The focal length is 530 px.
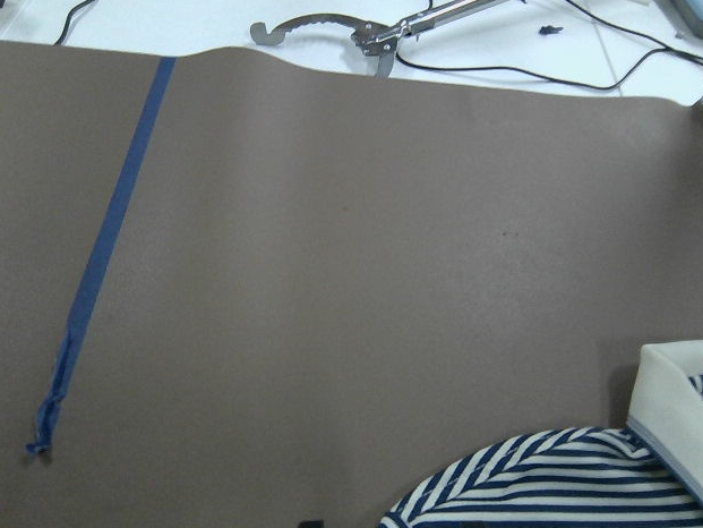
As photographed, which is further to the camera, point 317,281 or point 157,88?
point 157,88

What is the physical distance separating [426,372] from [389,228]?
8.4 centimetres

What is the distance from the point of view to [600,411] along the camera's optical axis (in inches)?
9.68

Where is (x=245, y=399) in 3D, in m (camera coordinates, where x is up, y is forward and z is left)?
(-0.060, 0.232, 0.047)

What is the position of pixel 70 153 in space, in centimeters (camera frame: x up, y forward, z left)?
(6.2, 29.9, 15.9)

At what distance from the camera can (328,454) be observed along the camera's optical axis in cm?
22.3

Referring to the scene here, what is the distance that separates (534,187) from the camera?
318mm

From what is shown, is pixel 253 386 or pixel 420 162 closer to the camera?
pixel 253 386

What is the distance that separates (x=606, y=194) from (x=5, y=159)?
349 millimetres

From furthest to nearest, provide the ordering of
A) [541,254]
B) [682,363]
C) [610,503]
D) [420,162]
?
[420,162] → [541,254] → [682,363] → [610,503]

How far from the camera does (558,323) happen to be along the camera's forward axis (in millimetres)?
268

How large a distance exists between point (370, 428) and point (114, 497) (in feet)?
0.35

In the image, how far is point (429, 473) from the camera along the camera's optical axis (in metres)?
0.22

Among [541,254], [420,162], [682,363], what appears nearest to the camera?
[682,363]

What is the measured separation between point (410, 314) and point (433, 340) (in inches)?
0.68

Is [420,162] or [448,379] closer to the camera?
[448,379]

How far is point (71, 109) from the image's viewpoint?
31.8 centimetres

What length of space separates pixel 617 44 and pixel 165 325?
0.59 metres

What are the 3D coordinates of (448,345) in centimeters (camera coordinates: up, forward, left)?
(-4.0, 25.6, -4.7)

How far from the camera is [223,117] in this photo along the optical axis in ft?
1.07

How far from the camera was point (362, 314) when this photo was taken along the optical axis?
10.27 inches

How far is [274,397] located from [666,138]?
308 mm

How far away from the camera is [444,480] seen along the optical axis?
8.64 inches
